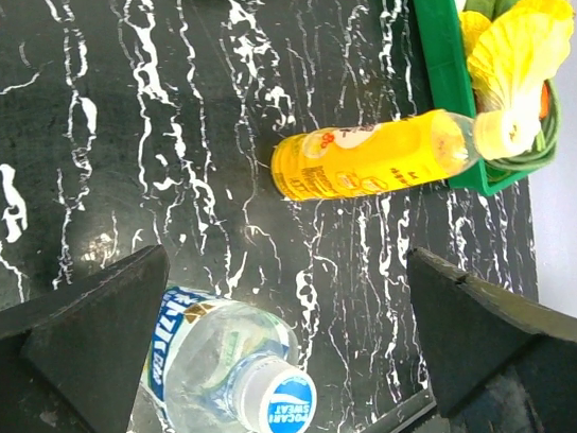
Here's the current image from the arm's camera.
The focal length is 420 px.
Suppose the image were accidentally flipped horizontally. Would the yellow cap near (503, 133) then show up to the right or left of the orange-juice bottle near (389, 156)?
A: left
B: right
A
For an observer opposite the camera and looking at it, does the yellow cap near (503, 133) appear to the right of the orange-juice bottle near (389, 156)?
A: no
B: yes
A
